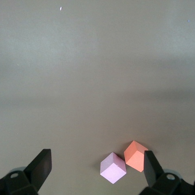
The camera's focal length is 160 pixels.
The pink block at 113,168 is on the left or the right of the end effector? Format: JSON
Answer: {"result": "right"}
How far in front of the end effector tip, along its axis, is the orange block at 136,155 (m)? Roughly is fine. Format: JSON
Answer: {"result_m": 0.32}
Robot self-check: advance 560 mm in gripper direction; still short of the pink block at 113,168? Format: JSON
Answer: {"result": false}
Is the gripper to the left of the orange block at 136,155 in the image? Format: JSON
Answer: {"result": true}
